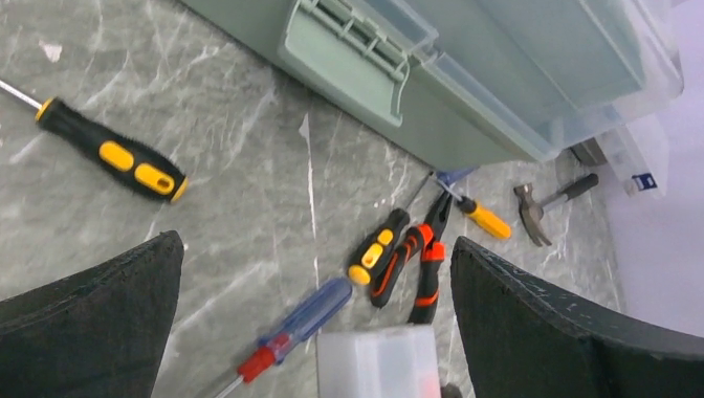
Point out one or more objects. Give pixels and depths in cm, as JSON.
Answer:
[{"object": "black-yellow screwdriver", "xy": [111, 157], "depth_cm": 24.0}, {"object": "box", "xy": [478, 50], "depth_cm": 28.9}]

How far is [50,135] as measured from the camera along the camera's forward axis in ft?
0.784

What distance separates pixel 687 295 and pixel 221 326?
73.3 centimetres

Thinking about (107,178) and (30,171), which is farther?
(107,178)

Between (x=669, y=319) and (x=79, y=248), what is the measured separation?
82.0 cm

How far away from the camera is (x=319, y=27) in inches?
10.26

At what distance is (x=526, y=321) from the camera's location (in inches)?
3.58

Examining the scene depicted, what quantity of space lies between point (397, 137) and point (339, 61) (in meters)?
0.150

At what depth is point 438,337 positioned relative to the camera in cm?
41.6

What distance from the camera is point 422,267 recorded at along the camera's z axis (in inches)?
16.16

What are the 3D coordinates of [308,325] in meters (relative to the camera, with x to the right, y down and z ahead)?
(-0.030, 0.085, 0.305)

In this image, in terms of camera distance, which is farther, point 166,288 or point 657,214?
point 657,214

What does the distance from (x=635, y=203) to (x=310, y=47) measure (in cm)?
72.0

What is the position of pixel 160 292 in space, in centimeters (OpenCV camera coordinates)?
(-5.5, 2.7, 12.7)

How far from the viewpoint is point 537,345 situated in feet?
0.284

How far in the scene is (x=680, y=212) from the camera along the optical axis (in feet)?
2.362

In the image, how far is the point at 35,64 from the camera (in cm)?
24.0

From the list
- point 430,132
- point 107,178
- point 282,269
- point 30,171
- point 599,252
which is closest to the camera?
point 30,171
